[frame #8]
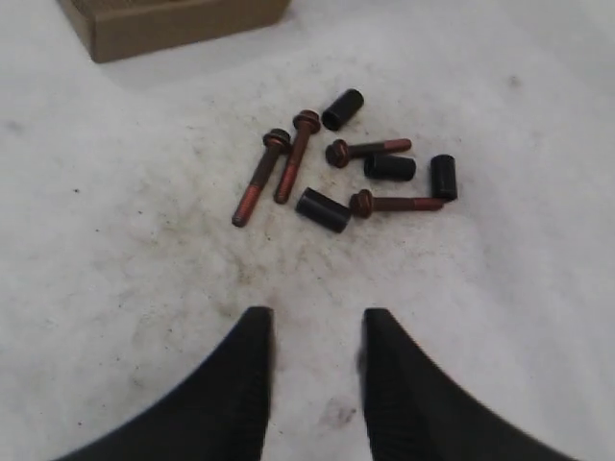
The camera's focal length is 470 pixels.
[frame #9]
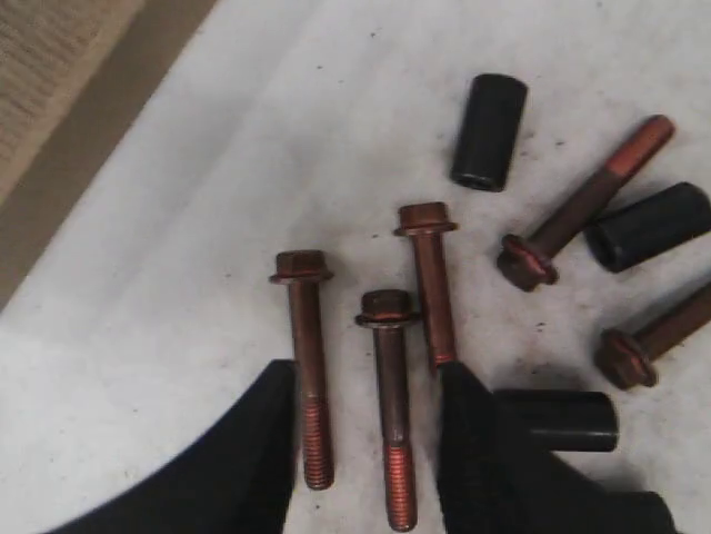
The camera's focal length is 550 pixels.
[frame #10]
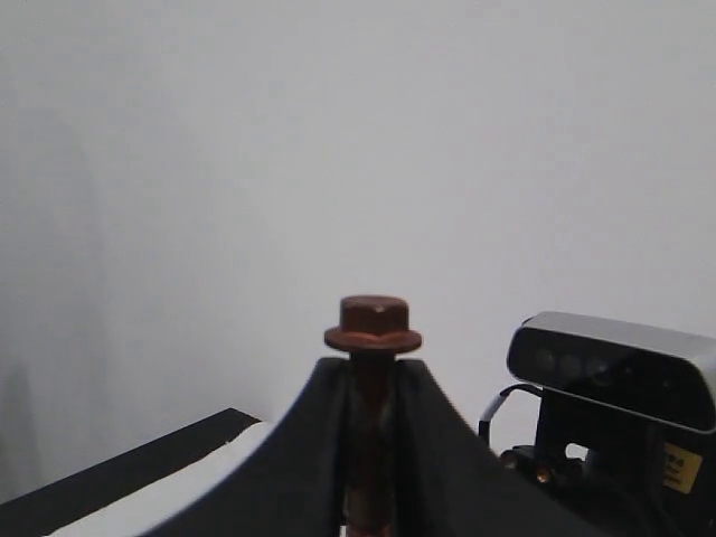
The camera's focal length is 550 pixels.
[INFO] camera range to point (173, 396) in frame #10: 92.9 cm.
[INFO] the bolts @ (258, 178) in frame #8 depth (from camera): 30.2 cm.
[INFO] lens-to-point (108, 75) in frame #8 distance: 30.9 cm.
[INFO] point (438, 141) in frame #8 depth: 38.4 cm.
